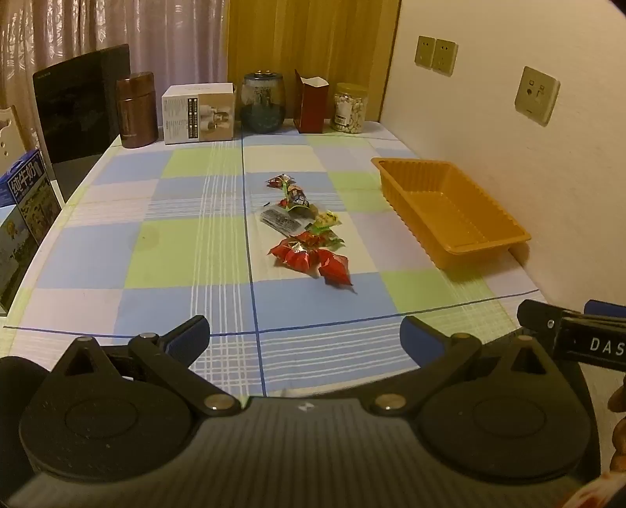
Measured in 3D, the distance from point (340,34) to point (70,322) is 92.3 centimeters.
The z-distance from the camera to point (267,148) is 67.2 centimeters.
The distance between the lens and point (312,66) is 74.5 centimeters.
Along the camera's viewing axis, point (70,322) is 27.5 centimeters out.
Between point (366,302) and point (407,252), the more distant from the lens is point (407,252).
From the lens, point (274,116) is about 71.8 centimeters away.
